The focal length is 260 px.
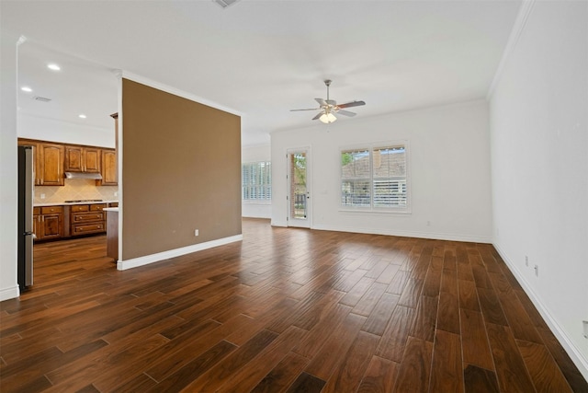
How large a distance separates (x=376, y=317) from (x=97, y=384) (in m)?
2.11

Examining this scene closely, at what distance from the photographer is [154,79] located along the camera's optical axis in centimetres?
423

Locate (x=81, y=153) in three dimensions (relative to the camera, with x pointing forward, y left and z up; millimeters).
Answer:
(6805, 5521, 1121)

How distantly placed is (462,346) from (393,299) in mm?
860

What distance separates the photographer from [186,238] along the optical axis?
489 centimetres

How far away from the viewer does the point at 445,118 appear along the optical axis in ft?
19.1

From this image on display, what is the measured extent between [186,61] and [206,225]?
296 cm

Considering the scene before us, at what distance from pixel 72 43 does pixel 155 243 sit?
2.92 meters

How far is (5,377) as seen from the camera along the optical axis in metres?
1.66

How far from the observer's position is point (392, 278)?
3432 millimetres

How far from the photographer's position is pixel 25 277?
3156 mm

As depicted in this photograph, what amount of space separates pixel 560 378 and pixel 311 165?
6465mm

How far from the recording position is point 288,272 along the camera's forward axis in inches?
146

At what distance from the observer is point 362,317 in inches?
94.4

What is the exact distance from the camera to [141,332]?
2180 mm

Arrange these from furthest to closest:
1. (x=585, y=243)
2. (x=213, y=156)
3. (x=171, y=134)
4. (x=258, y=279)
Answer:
(x=213, y=156), (x=171, y=134), (x=258, y=279), (x=585, y=243)

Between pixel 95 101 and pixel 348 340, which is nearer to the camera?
pixel 348 340

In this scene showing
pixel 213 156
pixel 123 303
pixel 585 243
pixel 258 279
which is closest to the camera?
pixel 585 243

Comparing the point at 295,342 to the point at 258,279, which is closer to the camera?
the point at 295,342

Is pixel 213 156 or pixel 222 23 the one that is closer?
pixel 222 23

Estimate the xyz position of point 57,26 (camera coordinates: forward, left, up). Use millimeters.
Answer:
(2857, 2579, 1853)

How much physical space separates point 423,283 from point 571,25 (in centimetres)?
268

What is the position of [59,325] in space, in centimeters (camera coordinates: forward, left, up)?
(232, 208, -114)
